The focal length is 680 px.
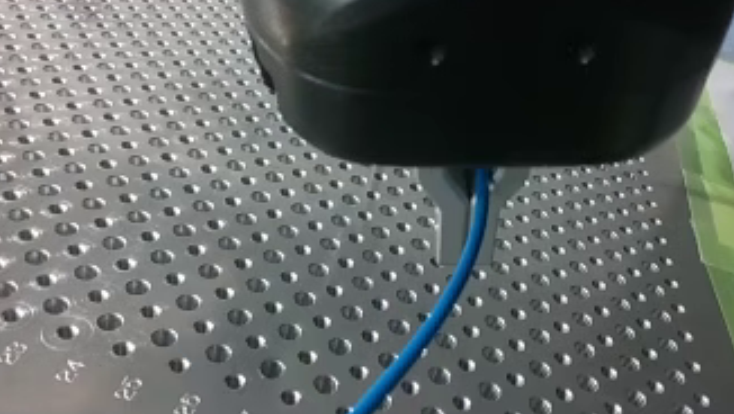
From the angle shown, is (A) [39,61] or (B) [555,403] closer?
(B) [555,403]

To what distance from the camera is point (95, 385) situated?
226mm

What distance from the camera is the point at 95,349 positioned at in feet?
0.782

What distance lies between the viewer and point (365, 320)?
0.275 metres

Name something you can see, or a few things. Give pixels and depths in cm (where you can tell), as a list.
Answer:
- perforated table (151, 214): 30.3 cm
- thin blue cable (422, 334)

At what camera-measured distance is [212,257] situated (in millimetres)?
288

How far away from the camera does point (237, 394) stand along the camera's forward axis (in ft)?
0.766

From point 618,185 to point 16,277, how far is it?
0.328 metres

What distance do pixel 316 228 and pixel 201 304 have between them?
2.99 inches

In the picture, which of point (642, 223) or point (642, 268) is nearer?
point (642, 268)

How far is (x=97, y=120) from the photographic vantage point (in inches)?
14.06

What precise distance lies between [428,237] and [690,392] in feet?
0.438

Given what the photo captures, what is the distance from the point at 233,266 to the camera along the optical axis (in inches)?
11.26

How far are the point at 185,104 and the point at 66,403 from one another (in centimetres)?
20.7

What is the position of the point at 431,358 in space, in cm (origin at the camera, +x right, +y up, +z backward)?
(2.5, -5.9, -26.4)

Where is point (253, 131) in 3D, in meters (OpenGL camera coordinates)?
(-0.062, 0.041, -0.379)

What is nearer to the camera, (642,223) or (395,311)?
(395,311)

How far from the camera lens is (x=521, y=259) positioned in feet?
1.092
